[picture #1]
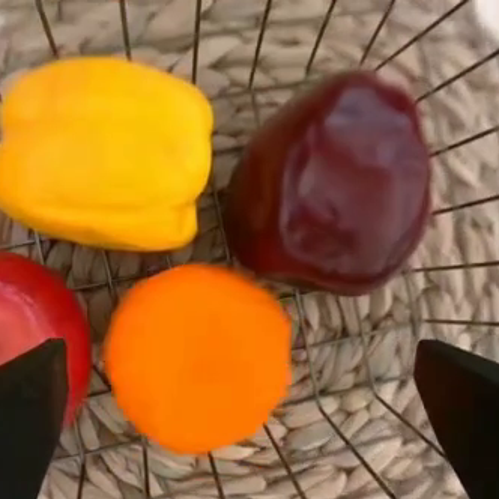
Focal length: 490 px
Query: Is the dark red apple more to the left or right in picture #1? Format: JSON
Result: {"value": "right"}
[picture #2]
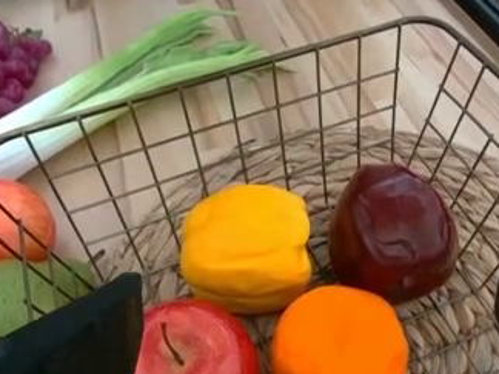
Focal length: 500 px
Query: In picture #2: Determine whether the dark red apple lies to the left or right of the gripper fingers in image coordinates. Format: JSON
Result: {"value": "right"}
